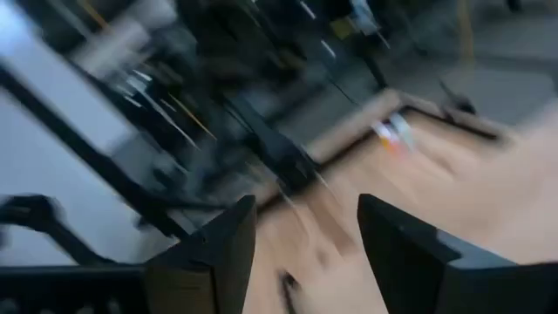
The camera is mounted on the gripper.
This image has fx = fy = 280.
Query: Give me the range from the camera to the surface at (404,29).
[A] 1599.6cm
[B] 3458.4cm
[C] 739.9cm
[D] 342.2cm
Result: D
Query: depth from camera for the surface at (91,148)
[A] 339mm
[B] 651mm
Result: B
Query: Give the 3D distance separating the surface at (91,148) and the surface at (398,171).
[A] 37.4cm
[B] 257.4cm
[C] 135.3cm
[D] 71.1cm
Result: D
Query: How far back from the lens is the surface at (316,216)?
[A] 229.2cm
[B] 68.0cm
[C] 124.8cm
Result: B
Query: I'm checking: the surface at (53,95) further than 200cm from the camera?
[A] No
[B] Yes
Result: B
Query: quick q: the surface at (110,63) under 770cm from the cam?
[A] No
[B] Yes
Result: B
